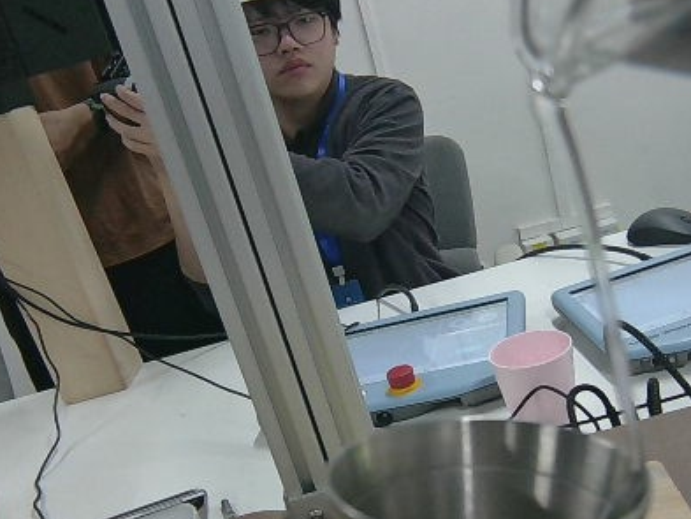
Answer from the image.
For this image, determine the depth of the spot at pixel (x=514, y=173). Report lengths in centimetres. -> I'd estimate 240.3 centimetres.
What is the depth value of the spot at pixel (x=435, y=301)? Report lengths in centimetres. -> I'd estimate 111.0 centimetres.
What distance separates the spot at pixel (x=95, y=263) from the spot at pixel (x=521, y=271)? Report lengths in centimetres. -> Roughly 60.6 centimetres in a straight line.
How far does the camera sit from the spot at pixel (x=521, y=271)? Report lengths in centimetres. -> Estimated at 114.2 centimetres.
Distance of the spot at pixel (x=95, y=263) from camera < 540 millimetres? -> no
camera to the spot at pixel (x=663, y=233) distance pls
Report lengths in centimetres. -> That's 107.7 centimetres.
